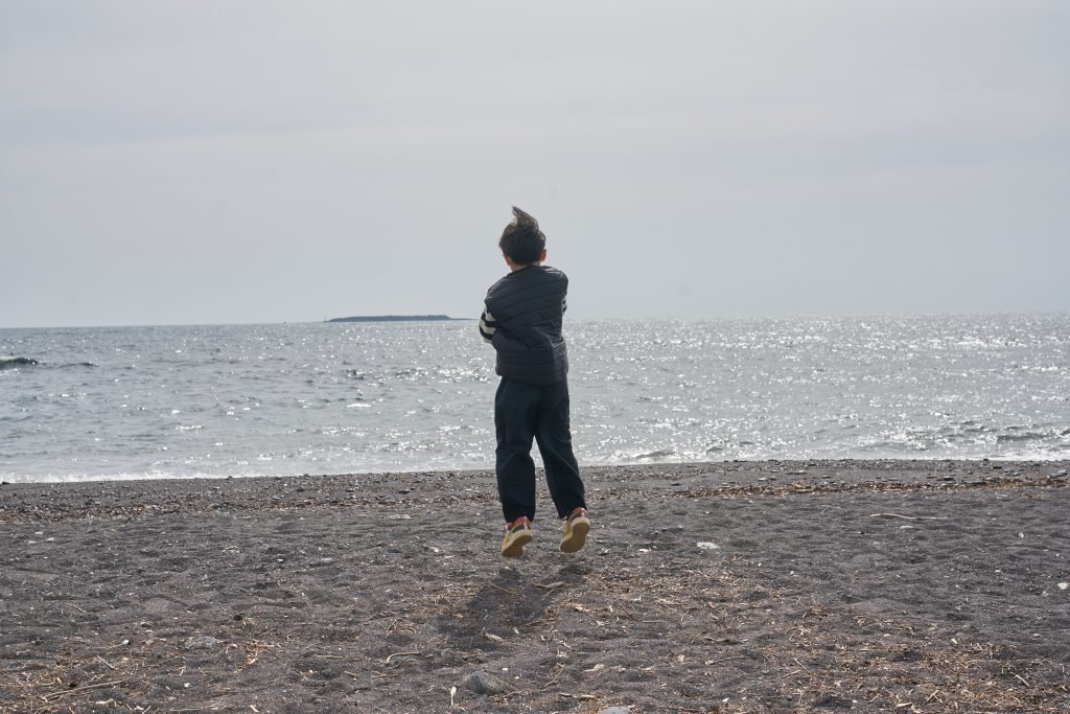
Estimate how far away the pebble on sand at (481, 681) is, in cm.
416.0
